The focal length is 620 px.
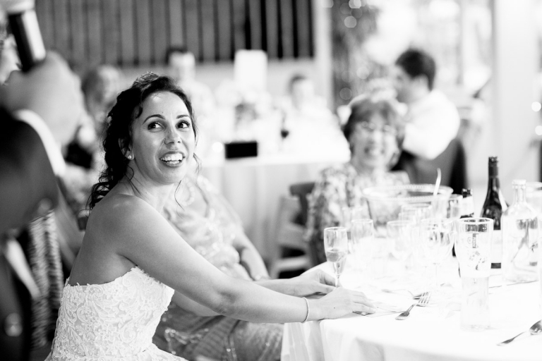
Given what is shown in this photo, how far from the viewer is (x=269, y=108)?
549 centimetres

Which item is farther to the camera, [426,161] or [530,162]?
[530,162]

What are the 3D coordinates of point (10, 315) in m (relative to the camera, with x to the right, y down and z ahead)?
(-0.44, 0.23, 1.05)

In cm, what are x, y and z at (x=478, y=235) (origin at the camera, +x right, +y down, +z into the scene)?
(44, 11, 129)

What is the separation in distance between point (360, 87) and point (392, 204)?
274 inches

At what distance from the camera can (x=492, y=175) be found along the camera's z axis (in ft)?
6.25

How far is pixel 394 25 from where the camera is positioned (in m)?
10.1

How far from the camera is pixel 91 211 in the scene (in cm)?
170

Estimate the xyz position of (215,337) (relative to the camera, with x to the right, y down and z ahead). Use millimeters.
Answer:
(-191, 541, 2119)

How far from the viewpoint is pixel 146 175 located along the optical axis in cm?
162

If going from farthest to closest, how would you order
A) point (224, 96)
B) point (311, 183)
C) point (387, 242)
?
1. point (224, 96)
2. point (311, 183)
3. point (387, 242)

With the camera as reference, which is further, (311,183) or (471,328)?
(311,183)

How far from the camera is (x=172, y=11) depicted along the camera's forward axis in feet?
29.4

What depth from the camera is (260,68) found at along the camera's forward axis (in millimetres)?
6277

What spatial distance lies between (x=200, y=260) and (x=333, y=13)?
7.93 metres

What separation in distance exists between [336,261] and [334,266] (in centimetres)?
2

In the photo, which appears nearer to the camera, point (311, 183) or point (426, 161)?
point (311, 183)

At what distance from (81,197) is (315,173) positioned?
5.39 ft

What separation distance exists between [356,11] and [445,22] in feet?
6.59

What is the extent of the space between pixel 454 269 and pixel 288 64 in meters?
7.63

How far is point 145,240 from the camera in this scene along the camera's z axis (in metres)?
1.45

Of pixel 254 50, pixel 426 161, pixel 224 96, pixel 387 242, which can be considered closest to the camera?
pixel 387 242

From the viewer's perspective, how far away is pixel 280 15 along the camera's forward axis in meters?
9.04
